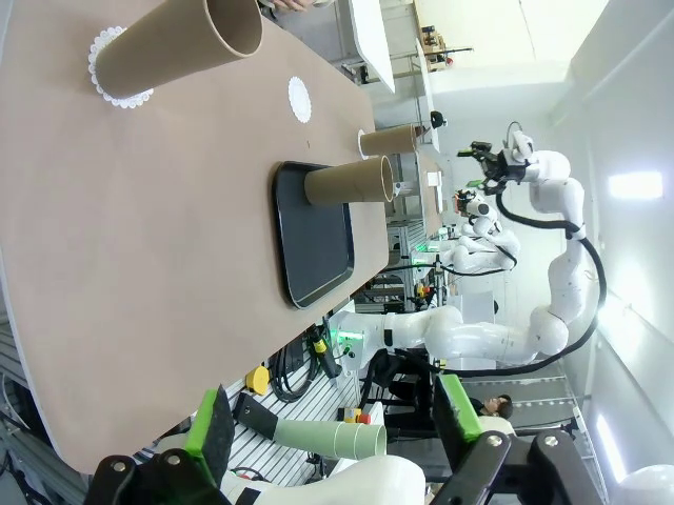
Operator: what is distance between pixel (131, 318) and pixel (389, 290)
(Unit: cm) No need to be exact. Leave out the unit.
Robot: 257
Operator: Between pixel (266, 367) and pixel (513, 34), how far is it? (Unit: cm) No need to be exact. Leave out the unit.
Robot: 516
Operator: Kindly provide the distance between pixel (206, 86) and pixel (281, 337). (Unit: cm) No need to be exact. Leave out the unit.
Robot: 41
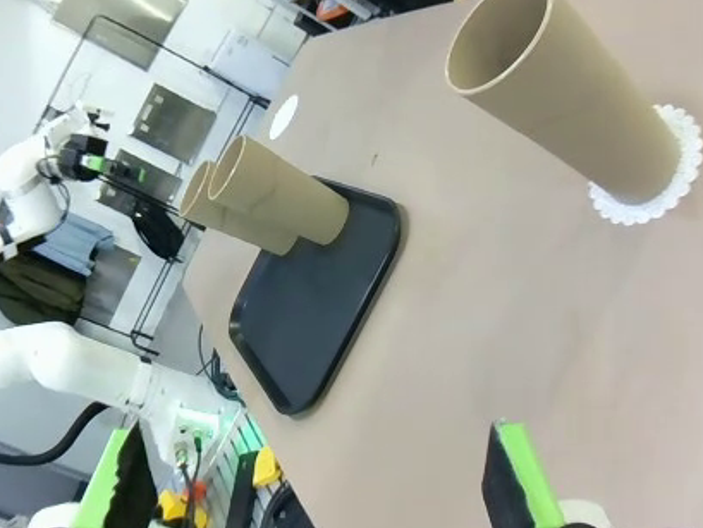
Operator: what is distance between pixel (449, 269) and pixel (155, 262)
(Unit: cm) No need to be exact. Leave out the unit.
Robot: 427
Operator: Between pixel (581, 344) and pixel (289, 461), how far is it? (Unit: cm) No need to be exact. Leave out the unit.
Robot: 36
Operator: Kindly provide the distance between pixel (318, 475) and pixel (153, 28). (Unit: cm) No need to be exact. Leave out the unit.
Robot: 428
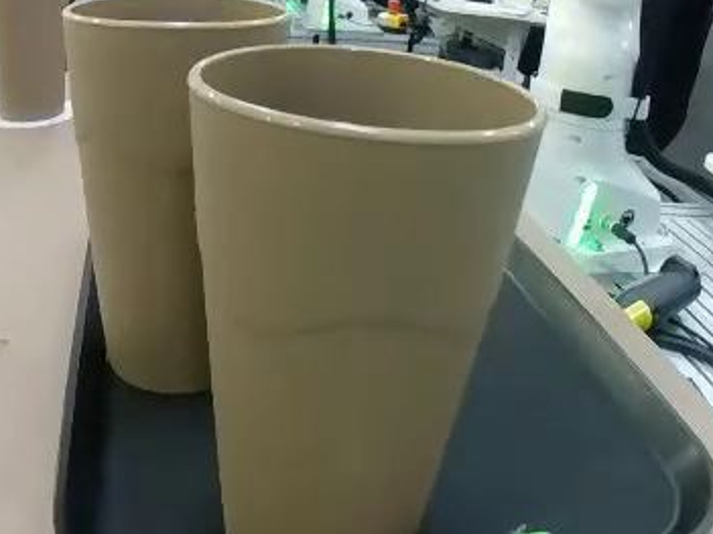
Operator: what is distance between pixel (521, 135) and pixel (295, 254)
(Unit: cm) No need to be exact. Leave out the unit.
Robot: 5
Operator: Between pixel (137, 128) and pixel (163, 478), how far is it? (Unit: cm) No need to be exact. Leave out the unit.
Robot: 13
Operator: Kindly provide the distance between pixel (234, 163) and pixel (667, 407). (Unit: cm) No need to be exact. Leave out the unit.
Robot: 25
